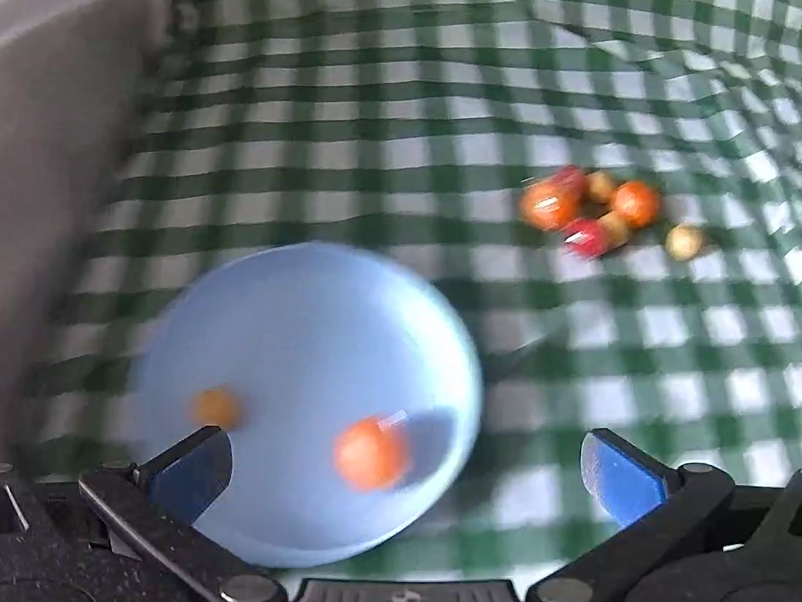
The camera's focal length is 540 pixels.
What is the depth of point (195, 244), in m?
0.370
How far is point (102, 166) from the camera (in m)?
0.371
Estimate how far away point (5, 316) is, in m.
0.246
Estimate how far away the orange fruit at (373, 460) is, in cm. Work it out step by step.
Real size ~ 3.8 cm
Edge pixels: (355, 423), (386, 487)
Apparent size = sqrt((386 - 355)**2 + (487 - 423)**2) = 71 px
Distance = focal length * real size / apparent size = 540 * 3.8 / 71 = 28.9 cm
